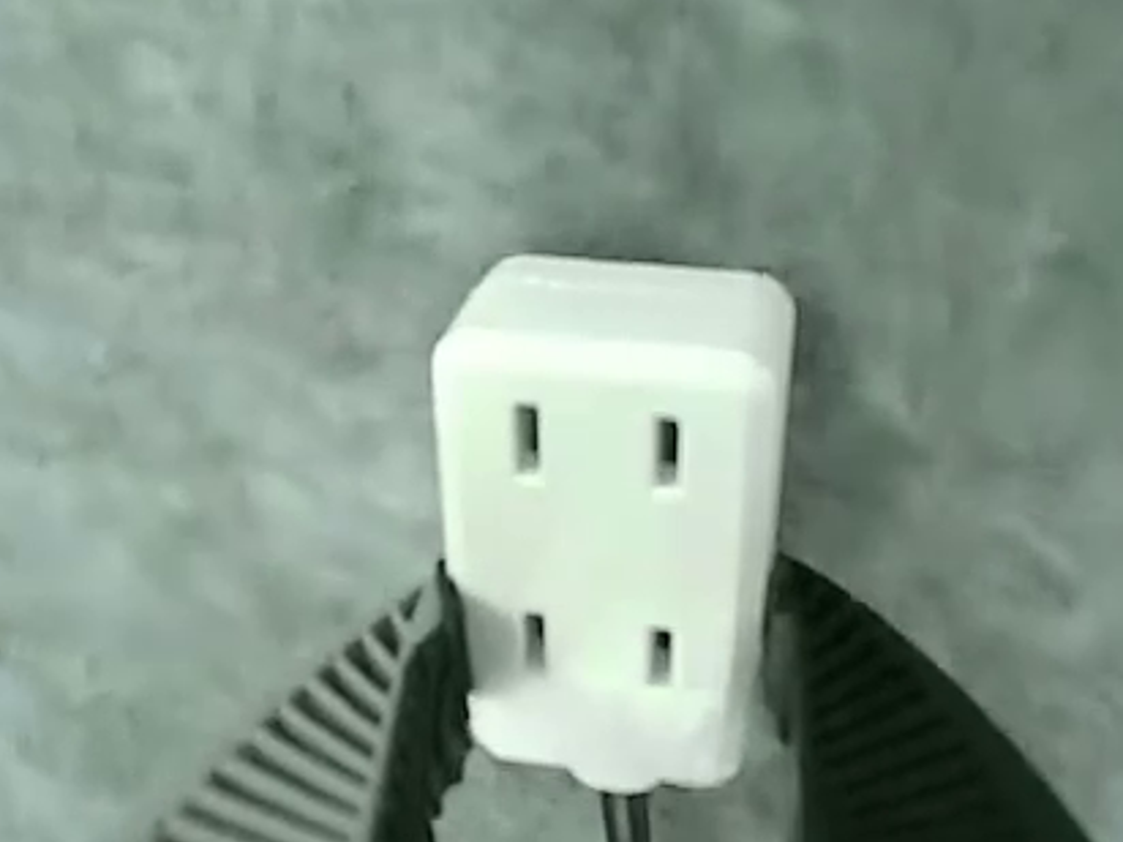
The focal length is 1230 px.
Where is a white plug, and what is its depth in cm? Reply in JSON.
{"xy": [611, 396], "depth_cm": 10.0}
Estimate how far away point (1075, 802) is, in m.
0.147
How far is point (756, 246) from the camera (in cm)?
11.4
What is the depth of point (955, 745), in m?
0.096
